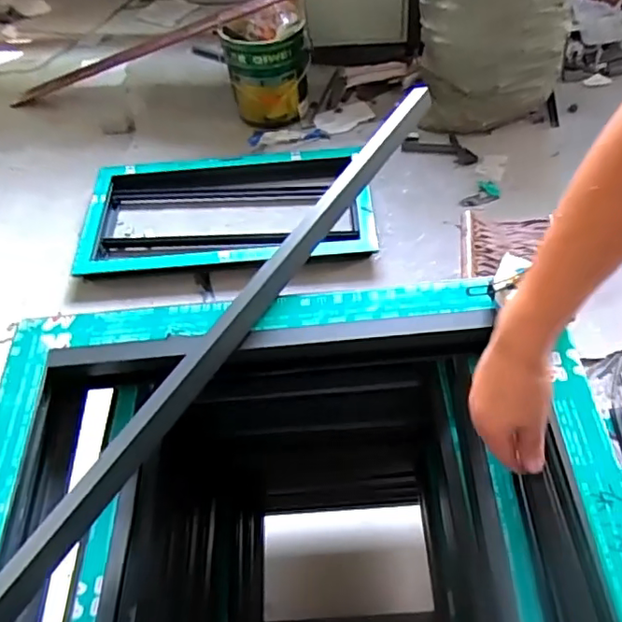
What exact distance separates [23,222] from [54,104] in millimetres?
578

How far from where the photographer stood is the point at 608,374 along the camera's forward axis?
1448 mm

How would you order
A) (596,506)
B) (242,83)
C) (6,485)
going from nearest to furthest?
(596,506) < (6,485) < (242,83)

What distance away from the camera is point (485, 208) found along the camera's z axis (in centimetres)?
190.9

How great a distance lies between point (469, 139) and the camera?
2.071 m

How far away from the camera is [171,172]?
197.8 cm

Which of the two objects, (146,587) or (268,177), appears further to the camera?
(268,177)

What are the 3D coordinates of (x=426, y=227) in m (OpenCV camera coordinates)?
(0.371, -0.268, 1.836)

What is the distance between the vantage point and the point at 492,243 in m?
1.396

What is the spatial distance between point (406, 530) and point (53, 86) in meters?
2.181

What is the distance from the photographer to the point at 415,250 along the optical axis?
70.32 inches

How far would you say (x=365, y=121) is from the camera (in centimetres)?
221.1

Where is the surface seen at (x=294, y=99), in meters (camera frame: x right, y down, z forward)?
(-0.056, -0.754, 2.077)

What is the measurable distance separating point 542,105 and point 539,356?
6.220 feet

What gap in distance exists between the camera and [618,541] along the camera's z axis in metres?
0.449

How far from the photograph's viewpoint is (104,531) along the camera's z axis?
21.55 inches

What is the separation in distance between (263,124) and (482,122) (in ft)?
2.720

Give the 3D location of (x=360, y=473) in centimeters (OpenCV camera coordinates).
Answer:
(9.2, 30.3, 106.3)

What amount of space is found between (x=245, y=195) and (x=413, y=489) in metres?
1.213

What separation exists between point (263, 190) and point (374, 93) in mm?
698

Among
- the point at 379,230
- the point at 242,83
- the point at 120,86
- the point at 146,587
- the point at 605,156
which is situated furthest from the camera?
the point at 120,86

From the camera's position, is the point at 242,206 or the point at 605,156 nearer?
the point at 605,156

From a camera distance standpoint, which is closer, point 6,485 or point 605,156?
point 605,156
